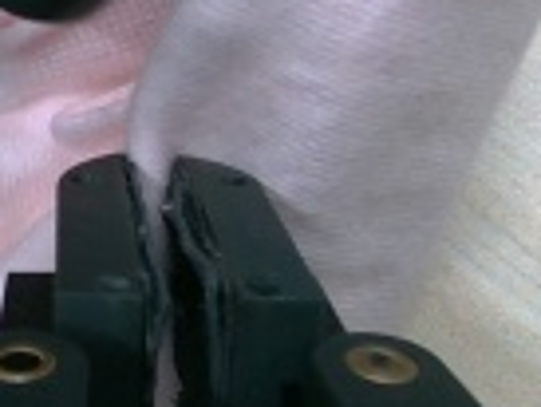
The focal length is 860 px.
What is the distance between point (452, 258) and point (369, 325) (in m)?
0.03

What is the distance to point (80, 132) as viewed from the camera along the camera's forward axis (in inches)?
4.40

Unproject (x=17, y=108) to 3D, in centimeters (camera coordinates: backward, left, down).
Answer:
(-11.8, 3.6, -1.4)

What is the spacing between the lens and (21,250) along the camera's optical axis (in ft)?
0.37

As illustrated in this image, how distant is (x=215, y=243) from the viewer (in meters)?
0.08

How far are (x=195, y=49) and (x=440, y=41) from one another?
0.081ft

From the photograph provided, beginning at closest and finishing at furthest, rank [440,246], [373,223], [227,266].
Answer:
1. [227,266]
2. [373,223]
3. [440,246]

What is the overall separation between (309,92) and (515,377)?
0.185ft

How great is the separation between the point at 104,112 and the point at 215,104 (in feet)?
0.07

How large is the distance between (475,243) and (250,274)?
0.06 meters

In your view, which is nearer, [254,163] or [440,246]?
[254,163]

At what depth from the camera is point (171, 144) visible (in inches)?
3.86

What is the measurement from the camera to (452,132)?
0.323 feet

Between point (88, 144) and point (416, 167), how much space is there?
42mm

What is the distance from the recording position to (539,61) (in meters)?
0.14

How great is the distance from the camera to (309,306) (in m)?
0.07

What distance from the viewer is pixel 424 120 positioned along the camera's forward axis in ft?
0.31

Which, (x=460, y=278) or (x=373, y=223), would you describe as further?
(x=460, y=278)

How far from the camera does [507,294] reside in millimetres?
128

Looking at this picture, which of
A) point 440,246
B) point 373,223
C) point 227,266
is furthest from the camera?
point 440,246

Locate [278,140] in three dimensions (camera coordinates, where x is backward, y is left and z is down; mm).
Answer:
(-93, 0, -7)

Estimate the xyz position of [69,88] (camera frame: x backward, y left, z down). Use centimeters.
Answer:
(-11.4, 2.7, -1.6)

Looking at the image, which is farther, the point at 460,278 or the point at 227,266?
the point at 460,278
